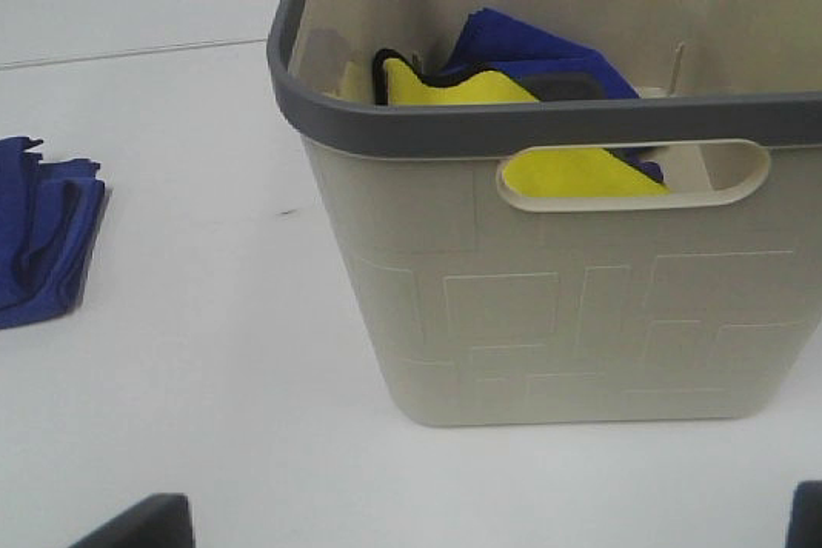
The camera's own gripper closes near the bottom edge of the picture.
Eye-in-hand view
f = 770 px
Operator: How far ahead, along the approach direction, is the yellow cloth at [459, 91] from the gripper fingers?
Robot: 41.5 centimetres
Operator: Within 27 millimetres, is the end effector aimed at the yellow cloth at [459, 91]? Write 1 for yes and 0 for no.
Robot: 0
